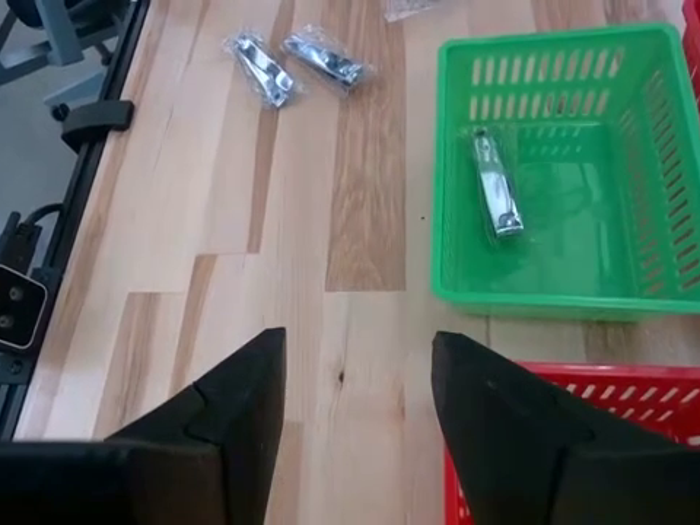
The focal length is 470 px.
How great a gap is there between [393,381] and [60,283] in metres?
0.233

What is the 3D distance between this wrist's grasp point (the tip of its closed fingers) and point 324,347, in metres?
0.156

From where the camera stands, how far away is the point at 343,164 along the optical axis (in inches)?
12.29

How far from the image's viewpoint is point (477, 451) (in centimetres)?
8.3

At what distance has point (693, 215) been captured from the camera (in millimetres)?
212

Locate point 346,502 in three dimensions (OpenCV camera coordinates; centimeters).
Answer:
(-0.2, 11.6, 22.8)

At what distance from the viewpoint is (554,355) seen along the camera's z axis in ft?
0.797

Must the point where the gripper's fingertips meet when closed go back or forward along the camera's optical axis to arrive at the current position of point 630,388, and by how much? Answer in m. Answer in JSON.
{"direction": "forward", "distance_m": 0.080}

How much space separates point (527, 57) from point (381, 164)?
100 millimetres

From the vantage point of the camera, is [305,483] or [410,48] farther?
[410,48]

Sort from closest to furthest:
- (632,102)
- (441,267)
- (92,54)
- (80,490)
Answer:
(80,490), (441,267), (632,102), (92,54)

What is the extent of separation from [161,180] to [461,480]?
1.003ft

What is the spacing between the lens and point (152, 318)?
286mm

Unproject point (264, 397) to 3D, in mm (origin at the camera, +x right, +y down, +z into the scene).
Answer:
(-15, 23, 80)

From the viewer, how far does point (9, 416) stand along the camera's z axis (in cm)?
27.3

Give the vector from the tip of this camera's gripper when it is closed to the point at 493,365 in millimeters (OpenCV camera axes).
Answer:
(24, -1, -23)

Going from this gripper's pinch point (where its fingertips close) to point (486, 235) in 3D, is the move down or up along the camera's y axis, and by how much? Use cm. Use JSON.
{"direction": "up", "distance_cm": 3.4}

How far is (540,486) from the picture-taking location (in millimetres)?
65

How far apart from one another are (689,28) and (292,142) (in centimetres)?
22.5

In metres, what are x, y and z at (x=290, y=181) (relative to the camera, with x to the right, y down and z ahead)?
(-0.040, -0.054, 0.314)

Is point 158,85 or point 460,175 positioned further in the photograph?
point 158,85

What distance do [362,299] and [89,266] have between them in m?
0.191

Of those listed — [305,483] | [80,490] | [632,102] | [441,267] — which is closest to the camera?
[80,490]

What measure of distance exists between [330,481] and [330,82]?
10.42 inches

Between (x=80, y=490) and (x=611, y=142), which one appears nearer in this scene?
(x=80, y=490)

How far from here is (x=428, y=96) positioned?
32.5 centimetres

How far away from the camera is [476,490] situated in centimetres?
8.5
